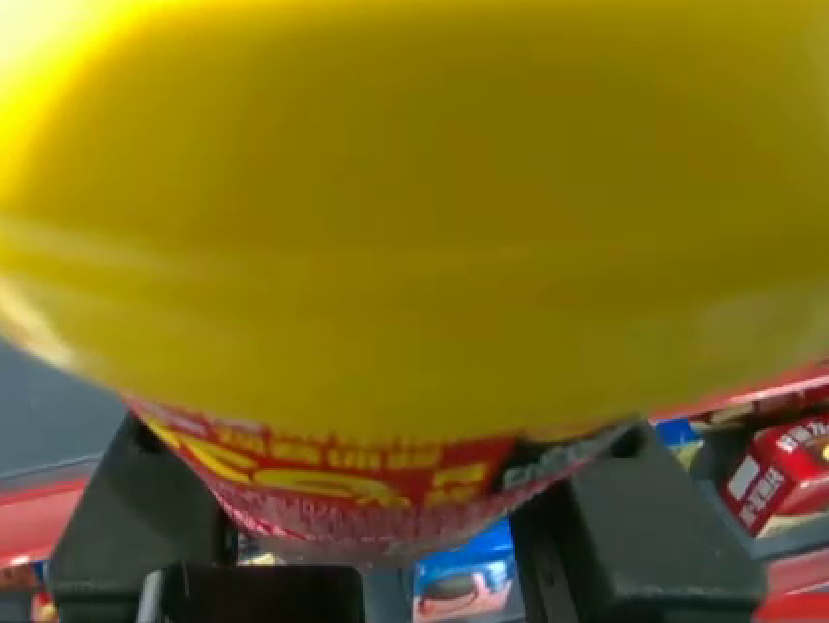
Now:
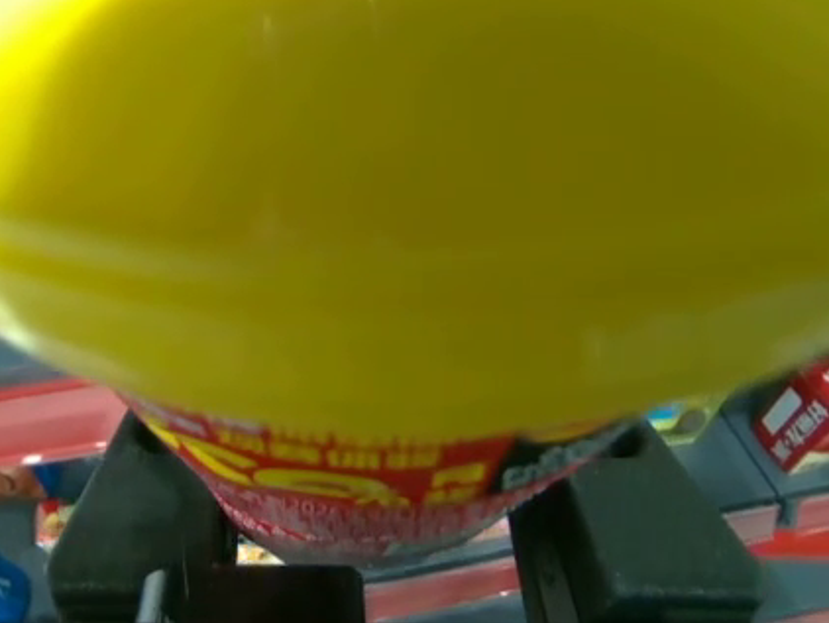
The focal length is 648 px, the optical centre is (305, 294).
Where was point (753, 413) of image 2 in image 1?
[718, 480]
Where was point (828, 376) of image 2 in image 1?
[780, 442]
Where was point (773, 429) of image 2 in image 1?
[737, 495]
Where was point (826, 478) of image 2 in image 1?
[790, 542]
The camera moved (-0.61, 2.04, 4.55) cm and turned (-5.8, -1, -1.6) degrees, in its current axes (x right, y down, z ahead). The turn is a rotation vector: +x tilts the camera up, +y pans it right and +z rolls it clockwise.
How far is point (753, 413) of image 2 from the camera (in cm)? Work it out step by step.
Same point in image 1: (718, 480)
Lens distortion: small
Corrected for the turn = (718, 480) rotated by (5.8, 1, 1.6) degrees = (719, 424)
Parallax in x = 719 - 753 = -34 px
Pixels from centre = 719 - 305 = 414 px
Depth = (focal length · move right - pixels from centre · move ahead) / parallax = (648 · (-0.61) - 414 · 4.55) / (-34) = (-395.28 - 1883.7) / (-34) = -2278.98 / (-34) = 67.0 cm
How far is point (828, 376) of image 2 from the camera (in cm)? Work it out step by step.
Same point in image 1: (780, 442)
Lens distortion: too large to triangulate
Depth ≈ 59.7 cm
